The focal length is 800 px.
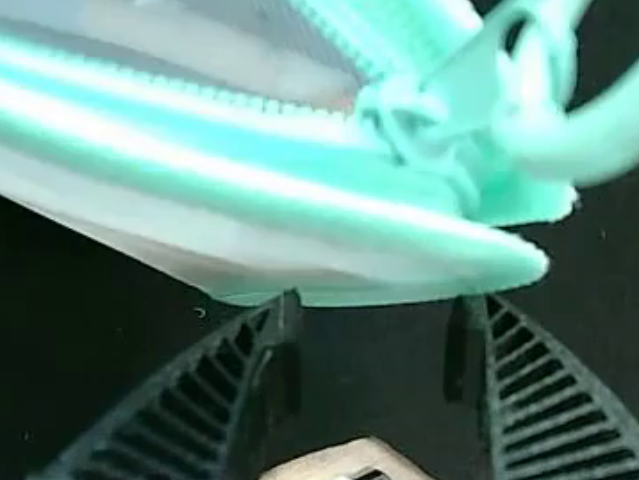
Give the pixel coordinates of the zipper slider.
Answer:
(425, 132)

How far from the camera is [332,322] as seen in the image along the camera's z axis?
1.115 feet

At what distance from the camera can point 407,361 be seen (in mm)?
329

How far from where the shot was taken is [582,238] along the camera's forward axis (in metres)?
0.357

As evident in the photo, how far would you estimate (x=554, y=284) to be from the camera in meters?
0.350

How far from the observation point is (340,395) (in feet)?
1.069
